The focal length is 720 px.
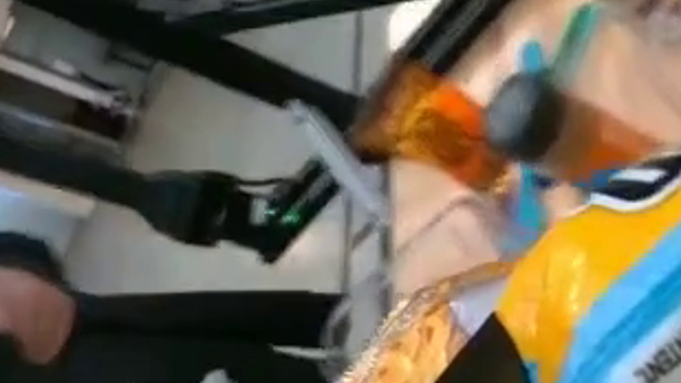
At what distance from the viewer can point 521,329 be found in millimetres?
90

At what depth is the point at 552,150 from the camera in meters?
0.349

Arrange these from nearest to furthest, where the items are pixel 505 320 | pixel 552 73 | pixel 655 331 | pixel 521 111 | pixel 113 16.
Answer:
pixel 655 331 < pixel 505 320 < pixel 521 111 < pixel 552 73 < pixel 113 16

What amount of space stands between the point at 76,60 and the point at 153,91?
545mm

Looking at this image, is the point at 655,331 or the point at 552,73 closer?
the point at 655,331

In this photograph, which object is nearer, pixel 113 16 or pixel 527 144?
pixel 527 144

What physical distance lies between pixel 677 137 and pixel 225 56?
0.423 metres

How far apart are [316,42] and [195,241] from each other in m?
3.346

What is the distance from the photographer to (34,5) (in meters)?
0.636

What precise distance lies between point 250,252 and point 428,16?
1.267ft

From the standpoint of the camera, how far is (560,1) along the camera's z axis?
1.766 feet

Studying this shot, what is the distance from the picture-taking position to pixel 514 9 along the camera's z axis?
0.598m

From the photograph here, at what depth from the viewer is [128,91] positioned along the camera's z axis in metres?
5.539

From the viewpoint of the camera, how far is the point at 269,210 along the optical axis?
0.905m

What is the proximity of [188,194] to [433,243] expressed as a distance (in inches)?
15.14

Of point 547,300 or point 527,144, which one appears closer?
point 547,300

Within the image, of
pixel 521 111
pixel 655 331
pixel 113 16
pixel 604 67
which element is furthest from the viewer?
pixel 113 16

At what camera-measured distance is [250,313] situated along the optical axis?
4.629 ft

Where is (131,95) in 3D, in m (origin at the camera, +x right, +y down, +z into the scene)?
(-1.499, -0.696, 5.540)

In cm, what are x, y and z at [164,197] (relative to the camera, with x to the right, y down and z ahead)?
(-20.2, 0.8, 88.0)

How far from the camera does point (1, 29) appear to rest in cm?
522.1

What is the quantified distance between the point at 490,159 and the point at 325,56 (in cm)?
350.4

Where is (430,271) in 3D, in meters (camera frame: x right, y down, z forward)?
(0.075, 0.066, 0.579)
